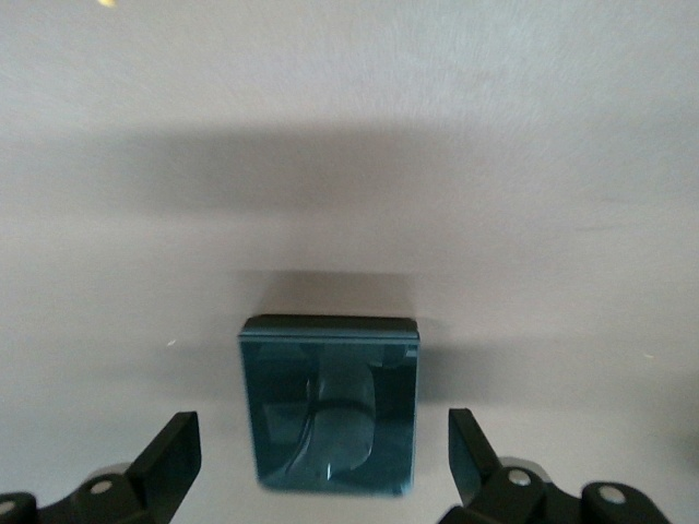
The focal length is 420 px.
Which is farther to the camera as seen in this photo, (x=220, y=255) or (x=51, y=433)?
(x=51, y=433)

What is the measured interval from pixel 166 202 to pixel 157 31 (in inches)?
2.37

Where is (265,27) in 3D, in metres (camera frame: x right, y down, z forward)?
(-0.029, -0.080, 0.142)

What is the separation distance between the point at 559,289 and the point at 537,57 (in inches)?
3.38

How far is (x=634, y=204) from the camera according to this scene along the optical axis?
153mm

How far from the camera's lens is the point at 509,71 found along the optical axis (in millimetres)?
141

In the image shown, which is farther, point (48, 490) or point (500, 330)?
point (48, 490)

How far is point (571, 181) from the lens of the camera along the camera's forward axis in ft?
0.498

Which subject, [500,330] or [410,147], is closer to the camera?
[410,147]

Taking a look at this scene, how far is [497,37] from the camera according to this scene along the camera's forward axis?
0.138 metres

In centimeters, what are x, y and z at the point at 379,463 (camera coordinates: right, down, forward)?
(1.2, 8.6, 18.1)

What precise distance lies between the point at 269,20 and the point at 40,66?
0.086 metres

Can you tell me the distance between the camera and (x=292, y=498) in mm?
214

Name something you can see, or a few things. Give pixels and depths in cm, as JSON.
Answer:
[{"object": "phone", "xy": [330, 405], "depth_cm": 17.3}]

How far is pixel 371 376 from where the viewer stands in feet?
0.550

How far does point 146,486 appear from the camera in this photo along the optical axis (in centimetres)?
11.3

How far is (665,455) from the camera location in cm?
18.9

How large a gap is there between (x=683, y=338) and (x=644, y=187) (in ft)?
0.221
